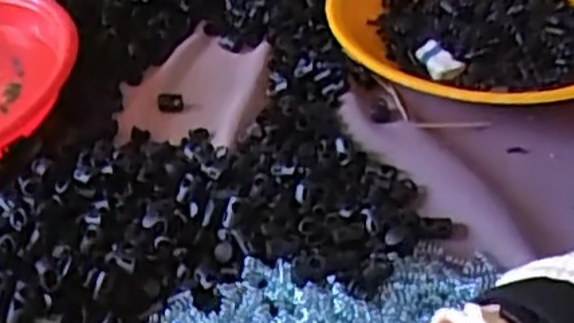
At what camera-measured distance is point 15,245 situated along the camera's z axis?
43.6cm

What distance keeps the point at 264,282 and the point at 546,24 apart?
34.8 centimetres

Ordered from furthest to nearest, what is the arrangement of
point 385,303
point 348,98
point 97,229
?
1. point 348,98
2. point 97,229
3. point 385,303

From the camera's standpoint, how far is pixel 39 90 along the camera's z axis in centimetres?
57.4

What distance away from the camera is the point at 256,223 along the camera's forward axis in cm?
46.3

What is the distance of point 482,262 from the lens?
0.473 metres

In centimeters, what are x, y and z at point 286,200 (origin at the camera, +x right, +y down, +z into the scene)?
(-0.1, 2.5, 49.1)

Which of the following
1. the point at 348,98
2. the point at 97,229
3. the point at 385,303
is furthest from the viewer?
the point at 348,98

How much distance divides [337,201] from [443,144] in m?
0.104

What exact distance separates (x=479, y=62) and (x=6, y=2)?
0.392 m

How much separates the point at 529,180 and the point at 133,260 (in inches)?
10.73

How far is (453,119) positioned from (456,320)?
1.000 feet

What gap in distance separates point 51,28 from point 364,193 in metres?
0.303

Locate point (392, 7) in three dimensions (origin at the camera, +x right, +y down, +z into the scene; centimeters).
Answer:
(8.9, -13.1, 67.9)

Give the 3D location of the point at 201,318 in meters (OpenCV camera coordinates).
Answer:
(-0.046, 0.085, 0.416)

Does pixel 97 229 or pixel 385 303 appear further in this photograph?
pixel 97 229

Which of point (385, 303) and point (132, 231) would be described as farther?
point (132, 231)

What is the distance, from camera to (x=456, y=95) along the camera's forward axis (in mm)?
555

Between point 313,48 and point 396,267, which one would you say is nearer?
point 396,267

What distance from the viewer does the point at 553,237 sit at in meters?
0.489

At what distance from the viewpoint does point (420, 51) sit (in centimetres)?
62.4

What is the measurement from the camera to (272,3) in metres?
0.694

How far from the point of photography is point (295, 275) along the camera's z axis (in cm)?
43.9
